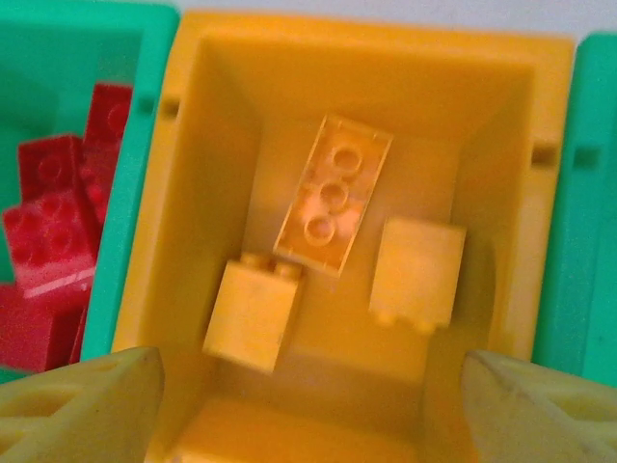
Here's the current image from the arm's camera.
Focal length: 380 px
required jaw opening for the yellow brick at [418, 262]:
0.031 meters
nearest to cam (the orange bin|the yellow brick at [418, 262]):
the yellow brick
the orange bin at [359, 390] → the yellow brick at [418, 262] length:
0.074 meters
